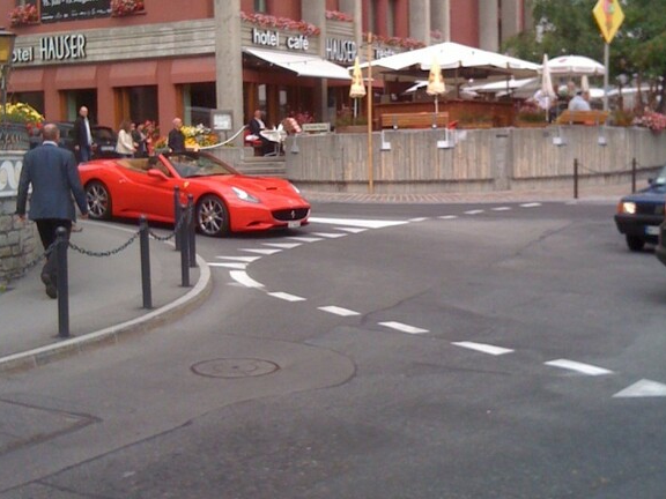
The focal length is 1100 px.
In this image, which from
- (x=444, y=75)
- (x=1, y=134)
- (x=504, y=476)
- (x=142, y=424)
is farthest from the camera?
(x=444, y=75)

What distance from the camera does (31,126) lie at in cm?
1471

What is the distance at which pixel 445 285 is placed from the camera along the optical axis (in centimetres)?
1307

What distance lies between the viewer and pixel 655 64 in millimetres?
33615

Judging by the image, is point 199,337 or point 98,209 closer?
point 199,337

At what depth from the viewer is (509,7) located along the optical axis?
53.7 m

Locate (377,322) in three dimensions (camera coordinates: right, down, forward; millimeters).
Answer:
(439, 724, 10838)

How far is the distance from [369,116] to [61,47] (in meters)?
15.1

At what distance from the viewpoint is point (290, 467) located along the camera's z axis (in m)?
6.19

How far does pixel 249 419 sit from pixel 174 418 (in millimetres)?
510

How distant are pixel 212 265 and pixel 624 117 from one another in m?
19.2

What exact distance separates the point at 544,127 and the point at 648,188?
34.5 feet

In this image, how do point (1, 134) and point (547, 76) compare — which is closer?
point (1, 134)

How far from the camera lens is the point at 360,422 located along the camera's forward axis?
7.13m

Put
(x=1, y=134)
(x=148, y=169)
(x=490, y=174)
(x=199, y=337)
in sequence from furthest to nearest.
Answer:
(x=490, y=174) > (x=148, y=169) > (x=1, y=134) > (x=199, y=337)

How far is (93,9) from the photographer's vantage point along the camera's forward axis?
117ft

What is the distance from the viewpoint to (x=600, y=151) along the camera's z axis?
28.6 meters

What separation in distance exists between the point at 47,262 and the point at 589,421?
6383 millimetres

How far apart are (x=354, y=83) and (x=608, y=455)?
2240cm

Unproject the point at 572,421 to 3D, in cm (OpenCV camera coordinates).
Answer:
(154, 110, 707)

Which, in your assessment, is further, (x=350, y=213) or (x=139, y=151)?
(x=139, y=151)

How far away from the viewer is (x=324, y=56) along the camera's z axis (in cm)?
3719

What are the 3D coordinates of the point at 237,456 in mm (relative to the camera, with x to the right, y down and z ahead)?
(-557, 1211, 6407)
